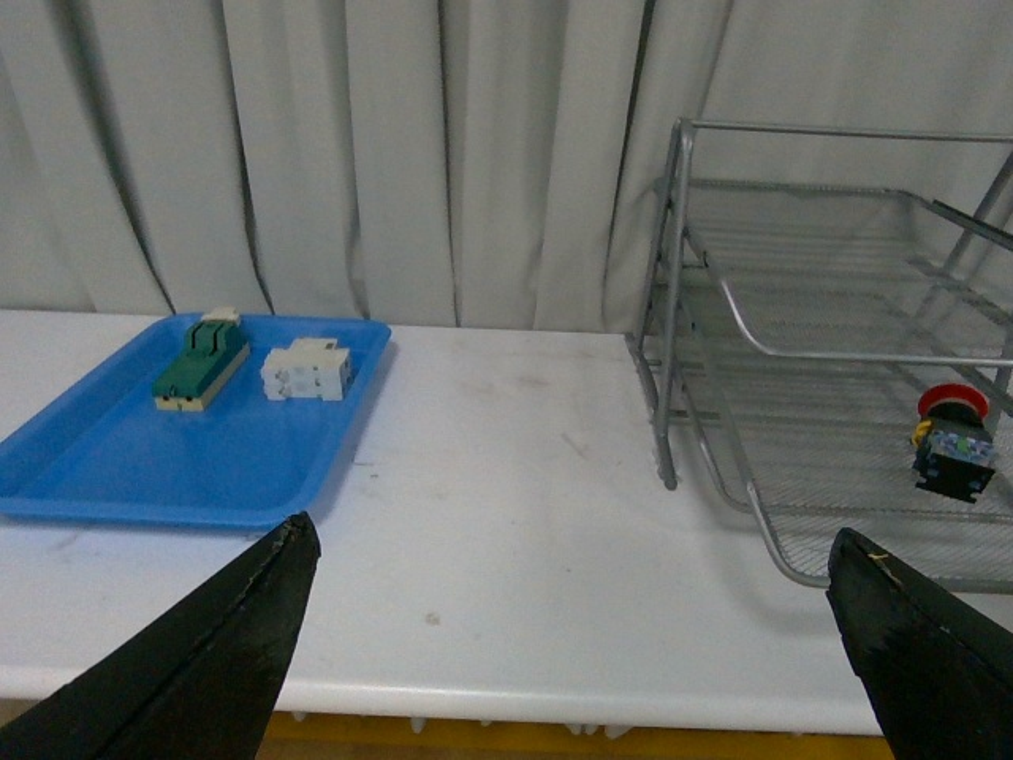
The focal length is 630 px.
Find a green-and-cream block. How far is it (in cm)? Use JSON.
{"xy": [198, 361], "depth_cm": 61.8}
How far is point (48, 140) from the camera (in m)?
0.632
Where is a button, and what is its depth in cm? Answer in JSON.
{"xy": [953, 396], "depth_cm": 40.6}
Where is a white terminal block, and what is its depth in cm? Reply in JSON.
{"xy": [304, 369], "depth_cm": 60.3}
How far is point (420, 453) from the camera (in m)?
0.547
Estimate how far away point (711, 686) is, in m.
0.362
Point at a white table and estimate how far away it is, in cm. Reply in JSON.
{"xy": [507, 477], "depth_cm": 52.2}
